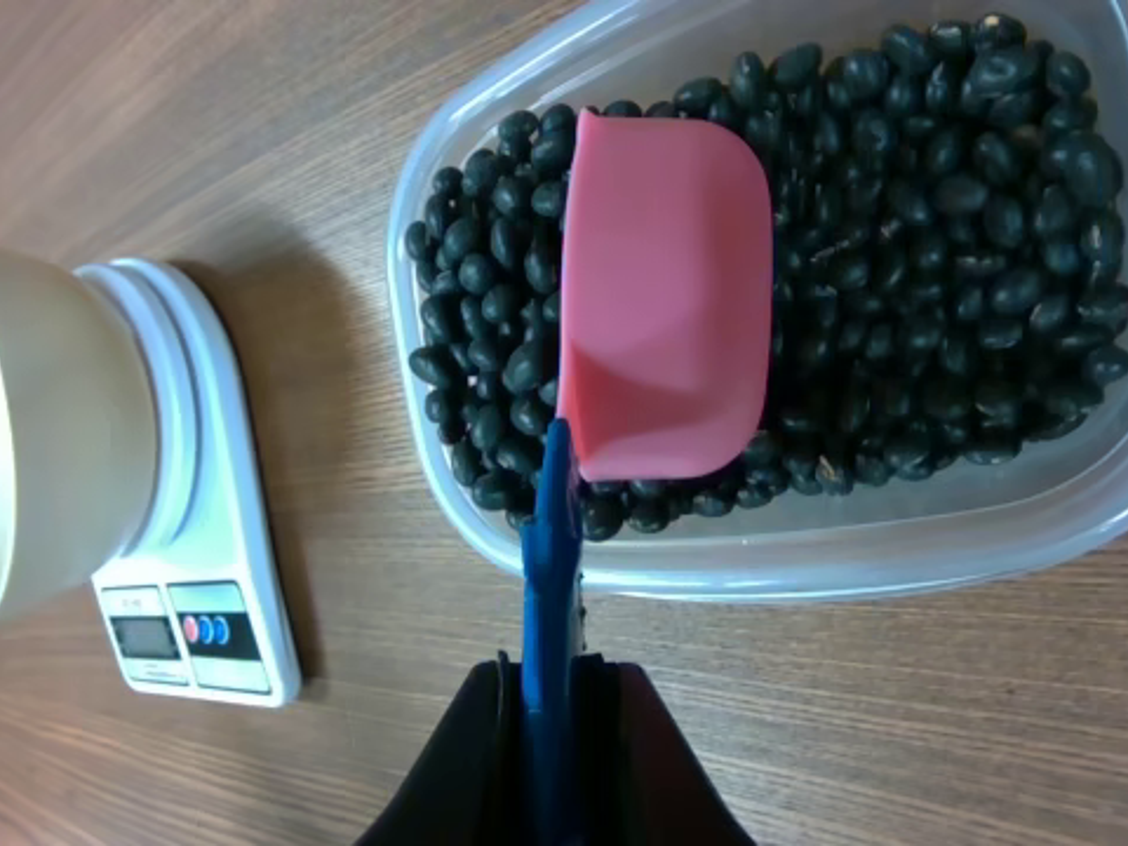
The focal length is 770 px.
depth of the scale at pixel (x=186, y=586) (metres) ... 0.360
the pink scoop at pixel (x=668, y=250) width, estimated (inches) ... 1.5
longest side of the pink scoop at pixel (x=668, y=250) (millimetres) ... 64
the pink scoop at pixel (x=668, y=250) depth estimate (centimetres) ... 13.1
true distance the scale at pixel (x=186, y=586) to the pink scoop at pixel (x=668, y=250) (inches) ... 12.6
